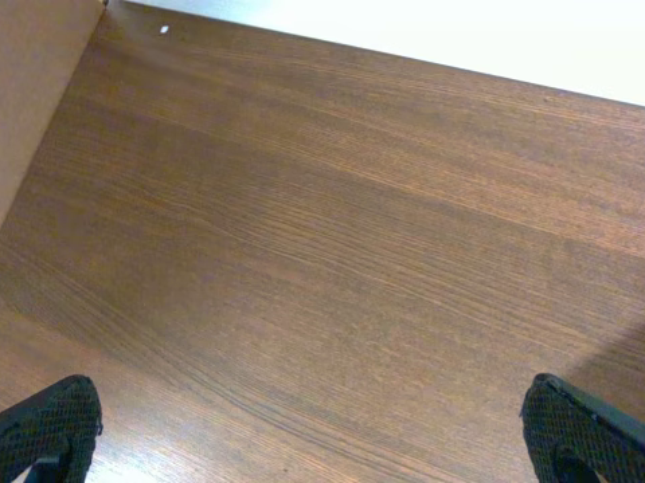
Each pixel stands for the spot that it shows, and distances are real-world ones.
range point [526, 203] to point [348, 192]: 0.18 metres.
camera-to-point [526, 203] distance: 0.43 metres.
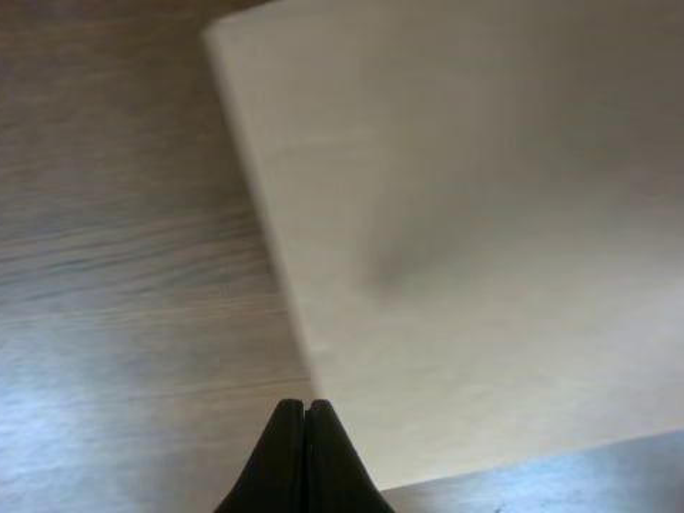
range point [137, 335] to point [673, 443]: 0.32 metres.
camera-to-point [674, 469] distance: 0.30 metres.
